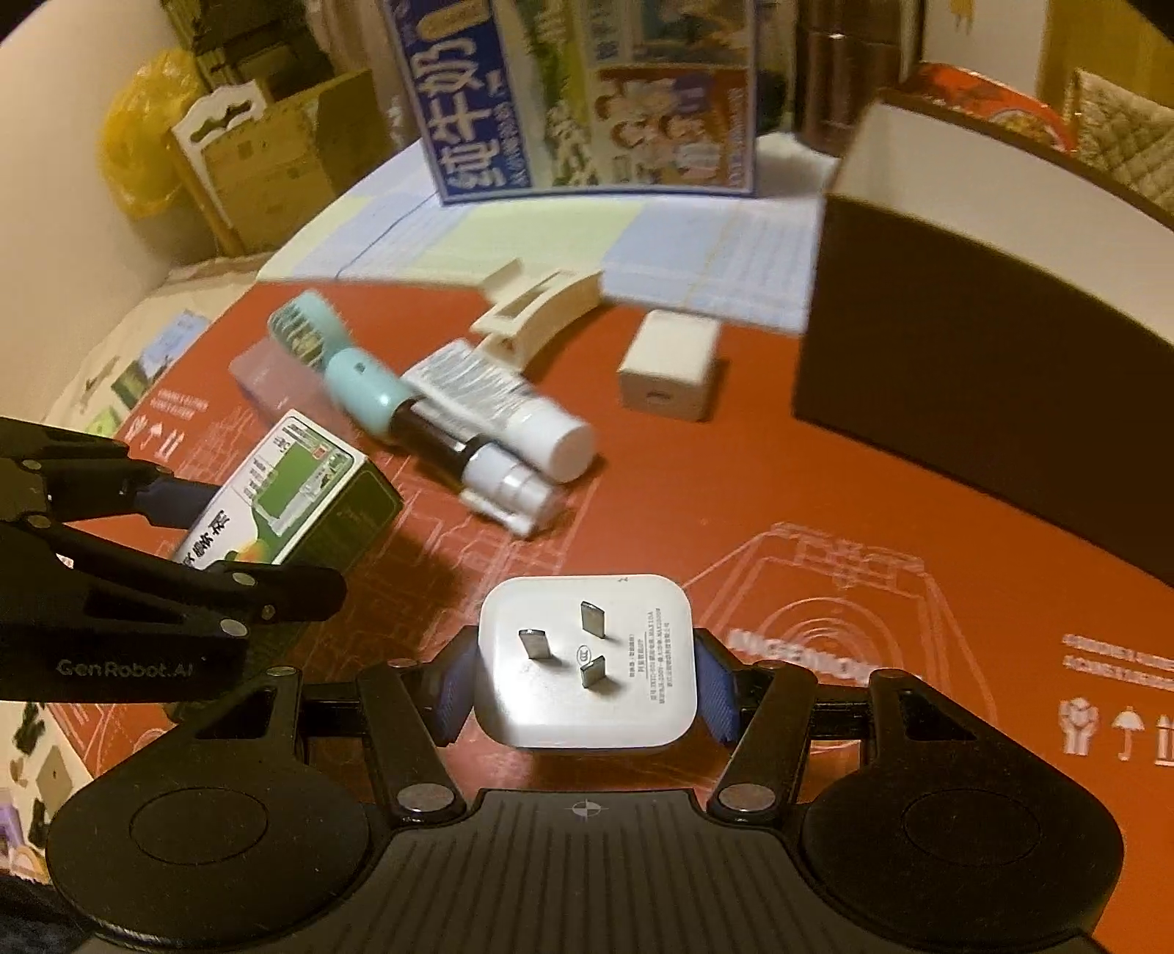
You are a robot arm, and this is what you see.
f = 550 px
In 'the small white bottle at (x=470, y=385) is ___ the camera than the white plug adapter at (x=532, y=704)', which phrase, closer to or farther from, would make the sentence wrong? Closer to.
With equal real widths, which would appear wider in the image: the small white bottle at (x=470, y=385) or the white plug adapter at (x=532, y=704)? The white plug adapter.
